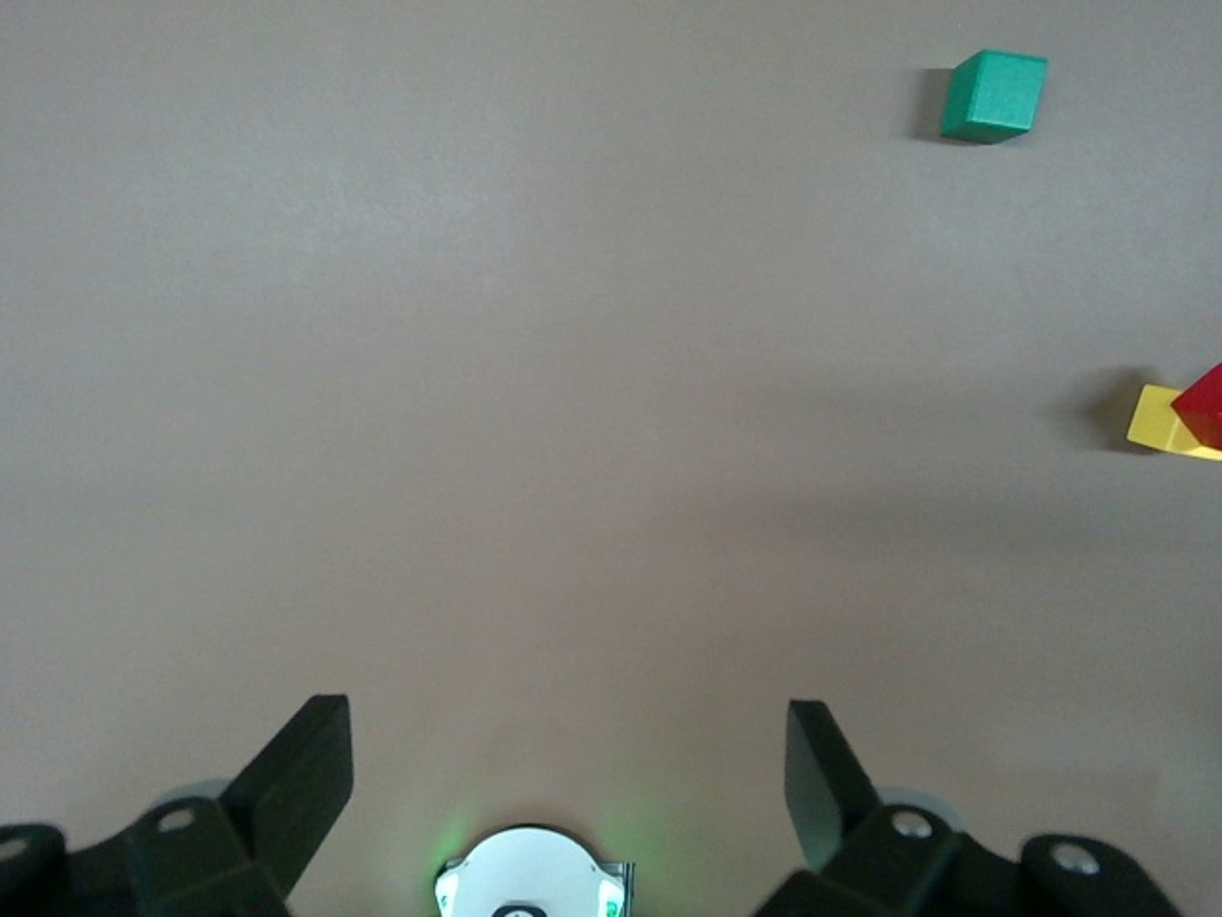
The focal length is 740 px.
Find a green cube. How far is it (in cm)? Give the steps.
Location: (991, 96)
Edge pixels: (948, 88), (1038, 106)
Apparent span = √((1038 - 948)² + (106 - 88)²) = 92 px
Physical span ≈ 6.6 cm
Depth = focal length × physical span / apparent span = 740 × 6.6 / 92 = 53.1 cm
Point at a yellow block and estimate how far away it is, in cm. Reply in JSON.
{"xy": [1165, 423], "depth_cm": 60.5}
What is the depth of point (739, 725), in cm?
70.1
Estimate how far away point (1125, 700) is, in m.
0.69
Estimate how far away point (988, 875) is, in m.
0.10
